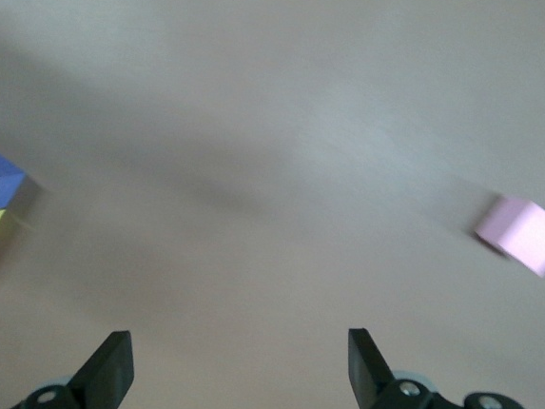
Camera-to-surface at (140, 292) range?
approximately 53.8 cm
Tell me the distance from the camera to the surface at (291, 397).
approximately 55.3 cm
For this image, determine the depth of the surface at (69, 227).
approximately 52.7 cm
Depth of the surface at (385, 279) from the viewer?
approximately 51.1 cm
